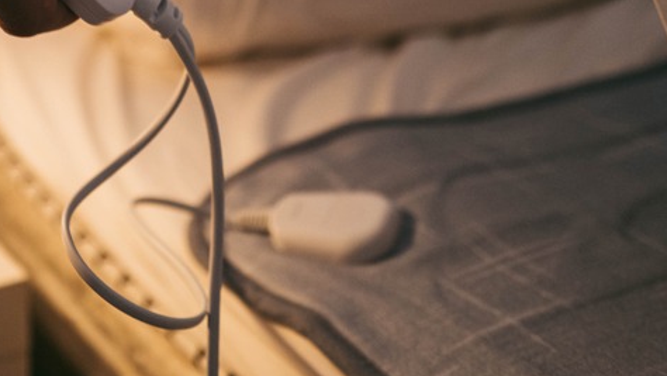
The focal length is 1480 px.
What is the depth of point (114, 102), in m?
1.043
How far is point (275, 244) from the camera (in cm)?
85.5
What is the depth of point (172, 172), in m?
0.947
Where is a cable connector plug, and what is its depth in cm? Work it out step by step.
Pixel: (328, 224)
Opposite edges: (230, 220), (403, 228)
Size in the image = √((403 − 230)² + (228 − 220)²) = 173 px
True size ≈ 10.0 cm
Depth = focal length × true size ÷ size in the image = 1480 × 10.0 ÷ 173 = 85.5 cm
